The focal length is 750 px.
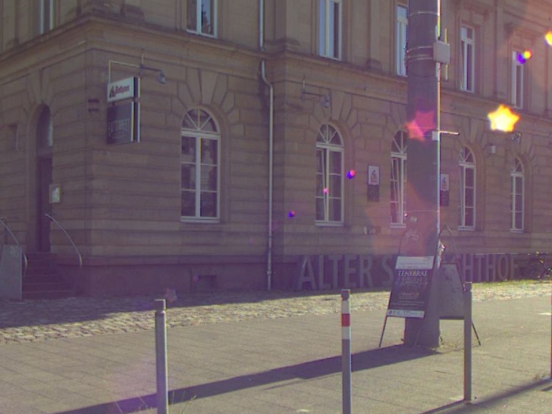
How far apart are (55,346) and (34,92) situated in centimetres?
1014

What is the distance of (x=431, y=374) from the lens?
27.2 ft

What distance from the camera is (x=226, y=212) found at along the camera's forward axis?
1867cm

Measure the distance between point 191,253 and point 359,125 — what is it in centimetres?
636

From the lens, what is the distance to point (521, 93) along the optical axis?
96.0 ft

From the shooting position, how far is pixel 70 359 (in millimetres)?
8597

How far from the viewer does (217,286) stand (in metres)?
18.2

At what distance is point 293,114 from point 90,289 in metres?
6.96

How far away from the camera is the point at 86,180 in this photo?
16.2m

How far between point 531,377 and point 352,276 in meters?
12.5

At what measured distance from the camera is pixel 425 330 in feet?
34.1

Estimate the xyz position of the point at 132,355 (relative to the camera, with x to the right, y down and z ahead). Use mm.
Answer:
(-1750, 1736, 8928)

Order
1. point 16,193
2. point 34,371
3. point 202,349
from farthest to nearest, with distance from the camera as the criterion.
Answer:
point 16,193, point 202,349, point 34,371

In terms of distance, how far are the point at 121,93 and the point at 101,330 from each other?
20.5ft

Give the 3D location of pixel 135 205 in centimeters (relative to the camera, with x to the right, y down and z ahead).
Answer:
(-317, -4, 1673)

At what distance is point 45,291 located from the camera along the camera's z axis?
1518 centimetres

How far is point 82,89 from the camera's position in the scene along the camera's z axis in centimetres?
1640

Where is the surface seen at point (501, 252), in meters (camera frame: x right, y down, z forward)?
(7.38, 1.46, 25.42)

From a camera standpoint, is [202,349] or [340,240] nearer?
[202,349]

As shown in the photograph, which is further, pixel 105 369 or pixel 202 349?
pixel 202 349

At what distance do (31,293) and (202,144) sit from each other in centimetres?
876

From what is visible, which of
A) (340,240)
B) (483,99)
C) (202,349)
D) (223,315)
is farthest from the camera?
(483,99)

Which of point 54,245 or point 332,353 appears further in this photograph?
point 54,245
